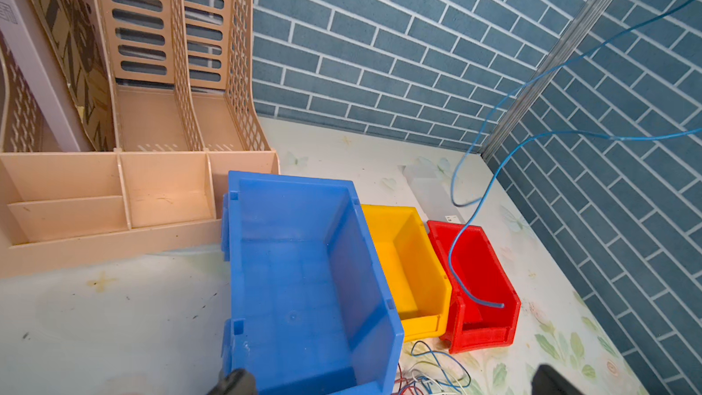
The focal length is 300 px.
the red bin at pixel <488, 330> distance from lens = 430 mm.
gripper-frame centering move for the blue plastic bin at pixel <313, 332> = 84 mm to the left / 174 mm down.
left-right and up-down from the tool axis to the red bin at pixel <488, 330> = 139 mm to the right / 260 mm down.
